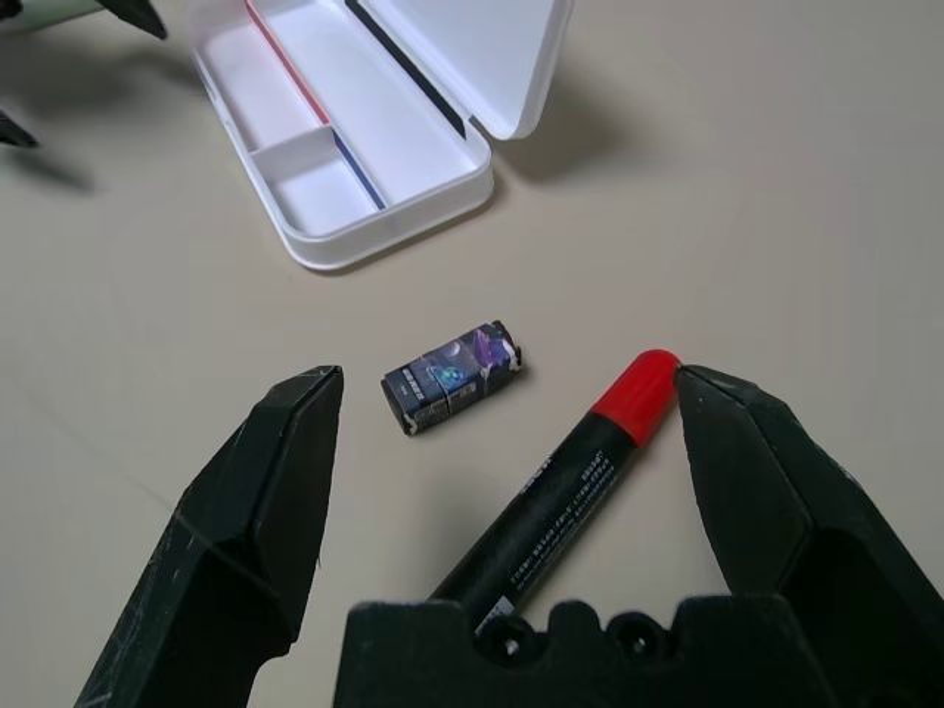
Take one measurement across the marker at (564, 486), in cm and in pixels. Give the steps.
Physical size ≈ 1.7 cm
Endpoints: (542, 467), (593, 511)
Size in the image = √((593 − 542)² + (511 − 467)²) = 67 px
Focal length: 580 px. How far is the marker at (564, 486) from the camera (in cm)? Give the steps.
Distance = focal length × physical size / size in the image = 580 × 1.7 / 67 = 14.7 cm
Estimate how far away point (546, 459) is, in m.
0.157
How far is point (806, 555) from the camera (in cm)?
7.5
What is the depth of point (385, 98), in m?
0.255
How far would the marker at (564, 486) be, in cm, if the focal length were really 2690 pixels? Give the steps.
Distance = focal length × physical size / size in the image = 2690 × 1.7 / 67 = 68.3 cm
